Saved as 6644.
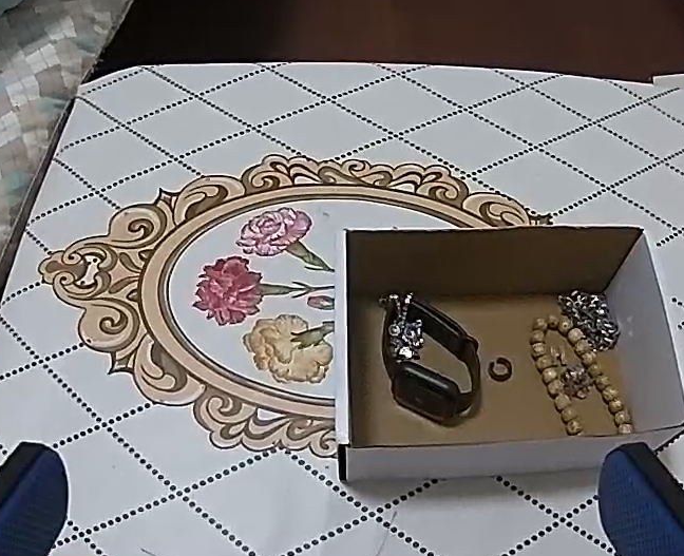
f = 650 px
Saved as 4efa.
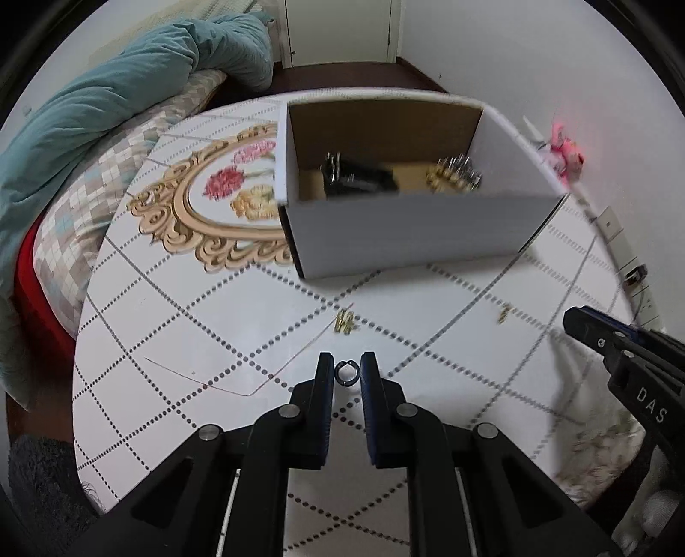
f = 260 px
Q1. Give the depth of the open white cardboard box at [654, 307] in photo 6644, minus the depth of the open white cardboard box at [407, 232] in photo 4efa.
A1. 18.8cm

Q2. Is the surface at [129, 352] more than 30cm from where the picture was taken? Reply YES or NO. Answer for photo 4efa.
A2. NO

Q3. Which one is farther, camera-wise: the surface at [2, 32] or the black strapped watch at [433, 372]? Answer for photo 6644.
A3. the surface at [2, 32]

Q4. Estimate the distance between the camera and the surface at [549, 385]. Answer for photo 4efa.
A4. 13.7cm

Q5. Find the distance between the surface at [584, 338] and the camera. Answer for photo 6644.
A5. 37.8cm

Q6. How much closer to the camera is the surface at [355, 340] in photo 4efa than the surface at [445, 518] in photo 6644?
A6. 17.7cm

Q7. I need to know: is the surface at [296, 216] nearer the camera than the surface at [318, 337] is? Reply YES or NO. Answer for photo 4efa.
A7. YES

